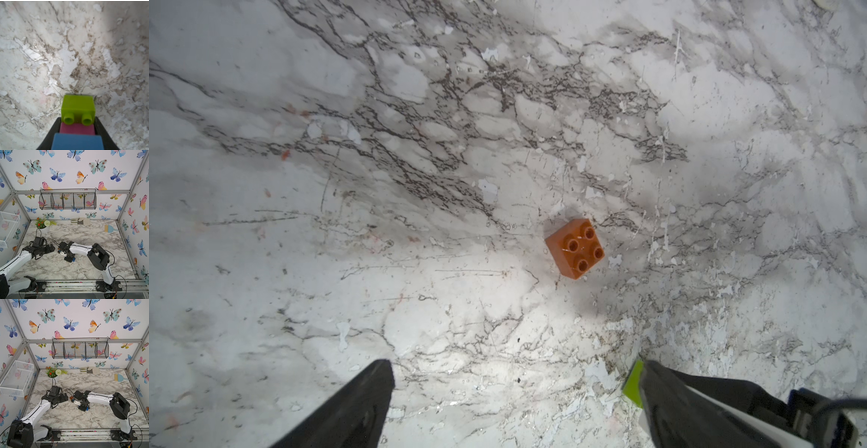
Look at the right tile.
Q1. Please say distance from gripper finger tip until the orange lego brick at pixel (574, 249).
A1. 10.2 cm.

